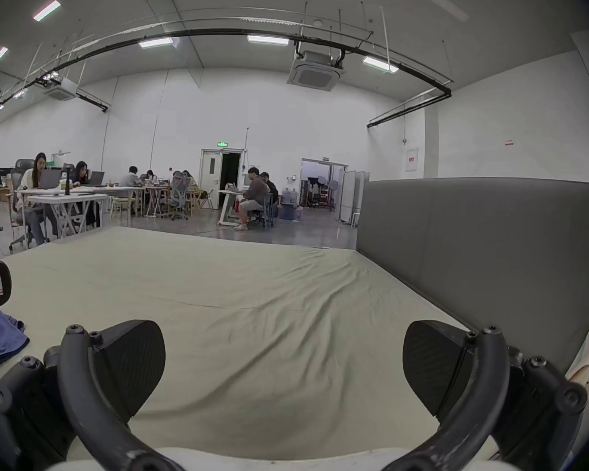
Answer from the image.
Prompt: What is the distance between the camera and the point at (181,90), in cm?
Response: Approx. 566.5 cm

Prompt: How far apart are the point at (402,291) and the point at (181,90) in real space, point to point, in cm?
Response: Approx. 850.8 cm

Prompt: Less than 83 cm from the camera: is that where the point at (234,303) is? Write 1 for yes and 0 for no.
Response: 1

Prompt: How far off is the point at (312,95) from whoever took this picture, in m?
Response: Approx. 6.537 m

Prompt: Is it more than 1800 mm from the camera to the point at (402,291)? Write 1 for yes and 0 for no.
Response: 0

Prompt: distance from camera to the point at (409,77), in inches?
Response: Approx. 201.7 in

